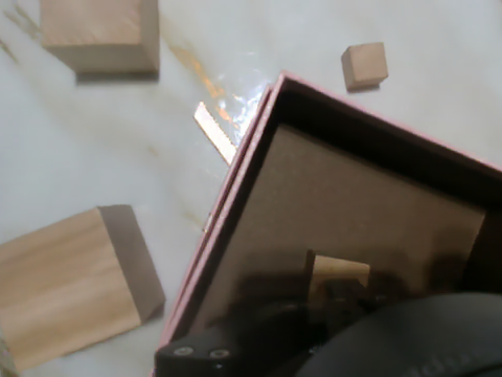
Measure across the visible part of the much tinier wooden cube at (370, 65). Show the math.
Actual span: about 2.4 cm
Edge pixels: (343, 70), (386, 63)
Apparent span = sqrt((386 - 343)^2 + (70 - 63)^2) = 44 px
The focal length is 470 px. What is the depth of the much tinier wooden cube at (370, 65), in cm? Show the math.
Depth = focal length * actual span / apparent span = 470 * 2.4 / 44 = 25.6 cm
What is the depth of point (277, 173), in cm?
27.2
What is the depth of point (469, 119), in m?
0.28
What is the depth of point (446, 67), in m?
0.28
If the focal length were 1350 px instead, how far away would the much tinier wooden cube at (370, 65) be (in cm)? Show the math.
Depth = focal length * actual span / apparent span = 1350 * 2.4 / 44 = 73.6 cm
